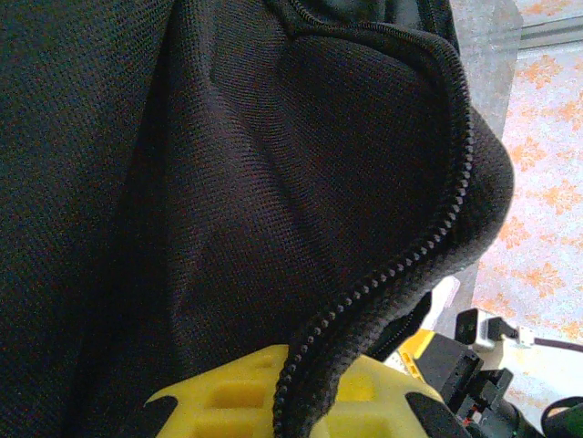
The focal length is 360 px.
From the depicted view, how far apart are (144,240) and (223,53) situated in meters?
0.069

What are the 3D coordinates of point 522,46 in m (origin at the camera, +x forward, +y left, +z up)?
(0.617, -0.410, 0.300)

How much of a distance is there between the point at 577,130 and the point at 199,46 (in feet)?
2.268

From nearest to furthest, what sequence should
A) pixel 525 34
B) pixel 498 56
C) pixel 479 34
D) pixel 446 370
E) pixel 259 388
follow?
pixel 259 388 < pixel 446 370 < pixel 479 34 < pixel 498 56 < pixel 525 34

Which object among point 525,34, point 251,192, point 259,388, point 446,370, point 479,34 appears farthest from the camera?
point 525,34

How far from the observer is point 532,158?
2.031 feet

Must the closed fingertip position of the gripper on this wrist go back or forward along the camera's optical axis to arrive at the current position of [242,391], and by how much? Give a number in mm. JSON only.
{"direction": "back", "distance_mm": 22}

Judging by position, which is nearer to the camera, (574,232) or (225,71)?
(225,71)

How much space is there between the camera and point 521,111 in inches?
24.89

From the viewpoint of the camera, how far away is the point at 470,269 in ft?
2.008

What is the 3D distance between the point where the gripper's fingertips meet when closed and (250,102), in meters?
0.081

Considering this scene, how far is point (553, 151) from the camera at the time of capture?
0.599 m

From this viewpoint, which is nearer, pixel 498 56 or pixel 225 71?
pixel 225 71

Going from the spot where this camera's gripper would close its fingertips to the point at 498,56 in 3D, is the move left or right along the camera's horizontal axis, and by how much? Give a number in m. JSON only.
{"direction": "right", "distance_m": 0.317}

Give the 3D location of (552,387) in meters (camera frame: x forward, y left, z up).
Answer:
(0.588, -0.439, -0.277)

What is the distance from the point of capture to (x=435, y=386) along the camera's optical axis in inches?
13.02

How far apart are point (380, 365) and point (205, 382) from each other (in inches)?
1.39

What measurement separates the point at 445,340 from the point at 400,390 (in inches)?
12.61

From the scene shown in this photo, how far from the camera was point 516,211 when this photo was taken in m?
0.631

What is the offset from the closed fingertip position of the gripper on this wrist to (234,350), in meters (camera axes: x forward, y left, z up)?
(0.018, 0.018, -0.006)

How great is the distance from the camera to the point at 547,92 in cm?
60.7

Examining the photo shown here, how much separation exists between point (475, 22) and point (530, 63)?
25.8 centimetres

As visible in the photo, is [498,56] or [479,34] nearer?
[479,34]

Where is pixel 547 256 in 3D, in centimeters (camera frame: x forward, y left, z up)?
(59.8, -44.0, -6.2)

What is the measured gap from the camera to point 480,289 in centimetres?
66.5

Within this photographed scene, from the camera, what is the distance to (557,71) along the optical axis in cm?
60.0

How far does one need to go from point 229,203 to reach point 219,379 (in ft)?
0.171
